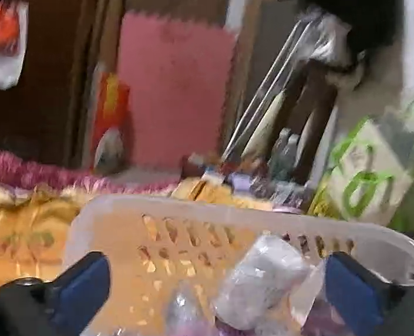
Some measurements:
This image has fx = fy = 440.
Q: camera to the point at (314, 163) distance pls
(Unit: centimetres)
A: 158.2 centimetres
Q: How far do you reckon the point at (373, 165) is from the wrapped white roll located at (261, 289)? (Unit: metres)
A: 0.811 metres
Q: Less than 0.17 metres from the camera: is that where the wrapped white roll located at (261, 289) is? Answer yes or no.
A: no
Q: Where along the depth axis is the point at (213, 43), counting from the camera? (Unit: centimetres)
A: 265.8 centimetres
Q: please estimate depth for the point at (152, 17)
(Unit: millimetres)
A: 2557 millimetres
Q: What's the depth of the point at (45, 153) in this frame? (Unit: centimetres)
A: 227.2 centimetres
